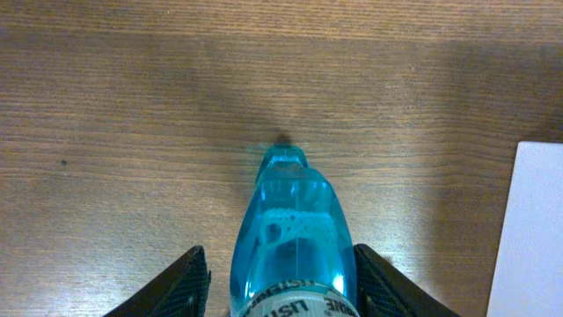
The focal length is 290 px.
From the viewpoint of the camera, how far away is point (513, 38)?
0.20m

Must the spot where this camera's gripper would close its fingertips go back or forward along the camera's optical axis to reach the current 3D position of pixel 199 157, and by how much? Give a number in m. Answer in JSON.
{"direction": "forward", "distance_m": 0.111}

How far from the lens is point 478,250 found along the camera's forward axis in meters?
0.22

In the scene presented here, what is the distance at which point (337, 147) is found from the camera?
0.682ft

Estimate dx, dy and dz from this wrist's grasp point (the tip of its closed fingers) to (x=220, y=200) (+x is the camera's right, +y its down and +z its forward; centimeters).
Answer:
(-4.5, -0.3, 11.6)

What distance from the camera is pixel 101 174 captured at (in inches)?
8.10

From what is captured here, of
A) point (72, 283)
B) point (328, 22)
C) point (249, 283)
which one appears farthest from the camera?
point (72, 283)

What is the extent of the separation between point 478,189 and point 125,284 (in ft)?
0.92

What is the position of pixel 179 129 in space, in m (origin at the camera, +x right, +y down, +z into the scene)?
(-0.073, -0.021, 0.203)

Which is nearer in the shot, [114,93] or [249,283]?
[249,283]

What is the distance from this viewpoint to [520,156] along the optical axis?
209mm

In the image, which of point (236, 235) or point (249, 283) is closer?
point (249, 283)

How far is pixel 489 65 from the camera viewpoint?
203 millimetres

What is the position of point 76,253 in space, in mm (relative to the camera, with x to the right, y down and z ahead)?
(-155, 71, 213)

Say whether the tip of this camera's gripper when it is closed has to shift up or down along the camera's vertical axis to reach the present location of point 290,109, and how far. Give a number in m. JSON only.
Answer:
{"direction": "up", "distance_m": 0.069}

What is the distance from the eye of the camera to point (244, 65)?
0.20 metres

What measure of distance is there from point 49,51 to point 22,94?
1.42 inches

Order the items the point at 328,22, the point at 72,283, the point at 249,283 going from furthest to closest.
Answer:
the point at 72,283 > the point at 328,22 > the point at 249,283

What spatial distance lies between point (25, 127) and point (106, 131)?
0.06 metres

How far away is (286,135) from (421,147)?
0.10m

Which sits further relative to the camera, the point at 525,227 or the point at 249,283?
the point at 525,227

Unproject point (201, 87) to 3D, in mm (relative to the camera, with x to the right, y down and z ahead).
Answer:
(-57, -50, 200)

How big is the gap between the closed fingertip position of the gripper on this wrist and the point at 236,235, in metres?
0.13

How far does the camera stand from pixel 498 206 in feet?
0.71

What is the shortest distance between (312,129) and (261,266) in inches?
5.58

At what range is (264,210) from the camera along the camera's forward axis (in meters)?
0.08

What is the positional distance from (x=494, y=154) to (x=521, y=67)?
6.5cm
